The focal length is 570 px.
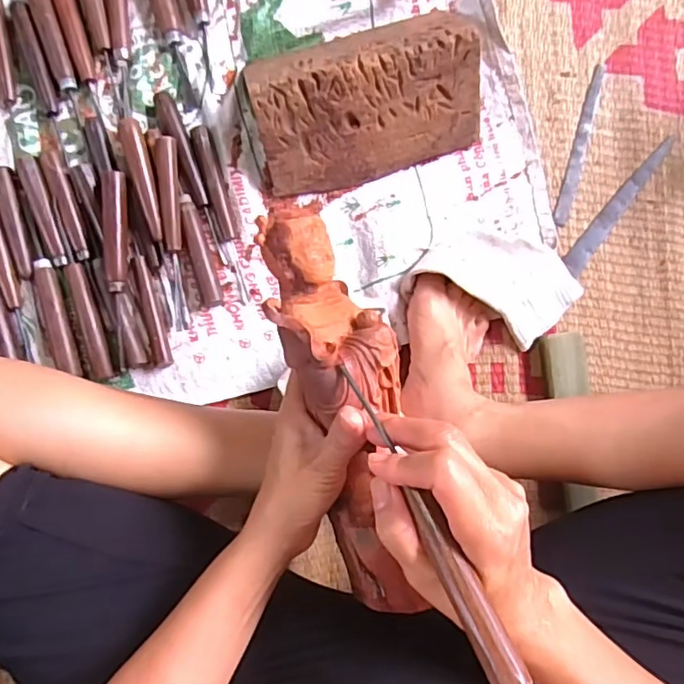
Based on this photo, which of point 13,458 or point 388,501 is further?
point 13,458

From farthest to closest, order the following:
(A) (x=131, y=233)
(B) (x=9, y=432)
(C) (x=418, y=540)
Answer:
1. (A) (x=131, y=233)
2. (B) (x=9, y=432)
3. (C) (x=418, y=540)

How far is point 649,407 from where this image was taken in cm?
42.5

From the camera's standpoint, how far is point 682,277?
58.3 cm

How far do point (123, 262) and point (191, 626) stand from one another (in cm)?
34.0

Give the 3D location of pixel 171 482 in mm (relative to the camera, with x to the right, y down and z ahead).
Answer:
(-122, 102, 404)

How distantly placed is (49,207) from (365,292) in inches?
12.26

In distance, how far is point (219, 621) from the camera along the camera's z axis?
0.334 metres

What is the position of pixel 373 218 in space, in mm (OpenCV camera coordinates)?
(30, -120, 562)

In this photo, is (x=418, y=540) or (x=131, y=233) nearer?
(x=418, y=540)

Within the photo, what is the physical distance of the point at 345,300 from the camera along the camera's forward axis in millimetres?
375

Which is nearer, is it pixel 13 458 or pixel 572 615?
pixel 572 615

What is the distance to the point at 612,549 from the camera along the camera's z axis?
39.1cm

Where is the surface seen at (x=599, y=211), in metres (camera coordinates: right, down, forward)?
(0.258, -0.130, 0.581)

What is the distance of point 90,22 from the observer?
21.76 inches

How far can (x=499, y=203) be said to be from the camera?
1.871ft

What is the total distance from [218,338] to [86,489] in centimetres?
20.7

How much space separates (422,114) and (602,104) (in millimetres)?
192

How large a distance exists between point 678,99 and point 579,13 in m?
0.132

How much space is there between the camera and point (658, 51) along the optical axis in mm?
584

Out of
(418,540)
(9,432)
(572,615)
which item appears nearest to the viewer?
(418,540)

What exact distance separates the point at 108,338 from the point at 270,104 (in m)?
0.263

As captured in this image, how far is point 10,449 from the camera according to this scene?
37.7 cm
